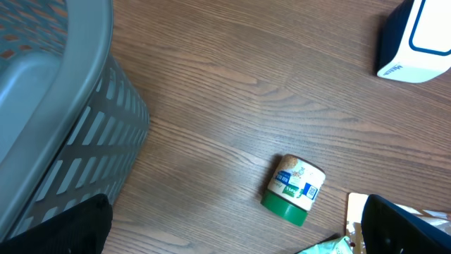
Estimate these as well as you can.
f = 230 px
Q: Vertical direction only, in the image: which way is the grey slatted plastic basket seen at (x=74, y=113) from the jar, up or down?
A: up
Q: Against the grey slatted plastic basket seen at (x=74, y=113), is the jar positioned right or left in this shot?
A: right
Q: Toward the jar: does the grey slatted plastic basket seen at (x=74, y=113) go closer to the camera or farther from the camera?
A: farther
